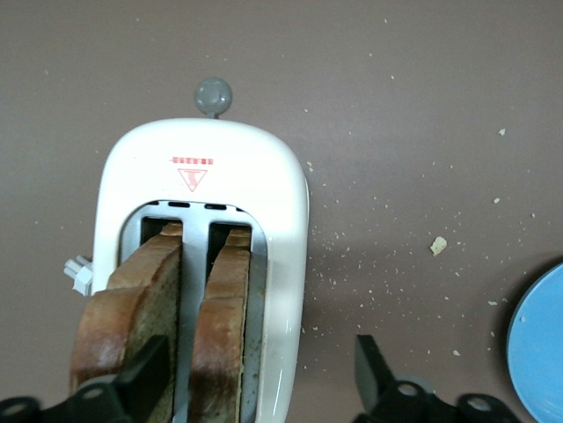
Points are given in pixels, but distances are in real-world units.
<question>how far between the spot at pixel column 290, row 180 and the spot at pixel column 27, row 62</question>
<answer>I'd say 0.348 m.</answer>
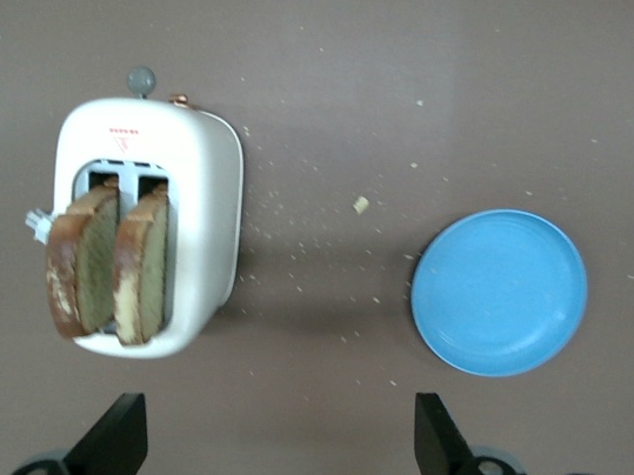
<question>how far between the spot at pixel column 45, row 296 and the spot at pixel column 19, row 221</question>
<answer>I'd say 0.096 m.</answer>
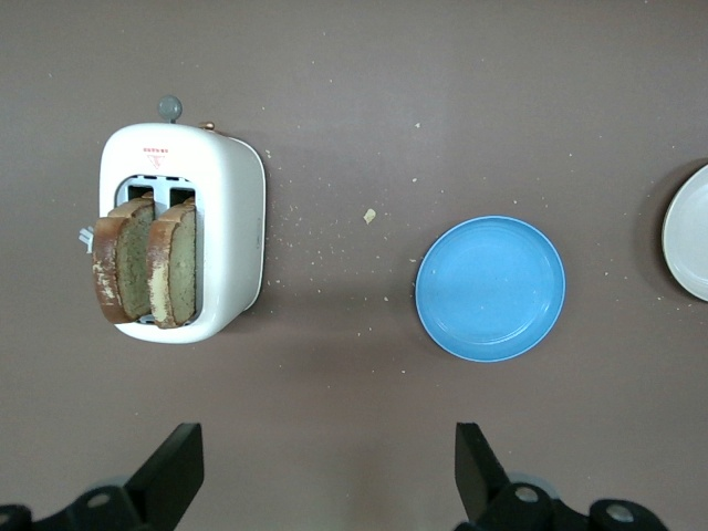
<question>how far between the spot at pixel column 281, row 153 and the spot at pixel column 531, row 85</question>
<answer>I'd say 0.331 m.</answer>
